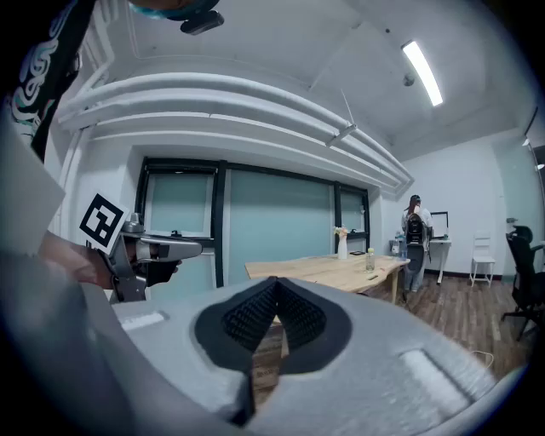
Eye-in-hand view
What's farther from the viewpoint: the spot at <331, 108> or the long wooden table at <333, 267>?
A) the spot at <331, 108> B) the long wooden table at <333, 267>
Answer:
A) the spot at <331, 108>
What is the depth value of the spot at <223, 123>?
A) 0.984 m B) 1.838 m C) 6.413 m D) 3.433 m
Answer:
A) 0.984 m
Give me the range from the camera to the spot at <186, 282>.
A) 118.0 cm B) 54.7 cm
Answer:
A) 118.0 cm
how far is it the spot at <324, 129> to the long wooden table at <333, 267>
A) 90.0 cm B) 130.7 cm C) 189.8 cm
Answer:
B) 130.7 cm
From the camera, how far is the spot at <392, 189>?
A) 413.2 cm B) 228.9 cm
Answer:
B) 228.9 cm
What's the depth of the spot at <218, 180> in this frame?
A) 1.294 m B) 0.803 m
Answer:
A) 1.294 m
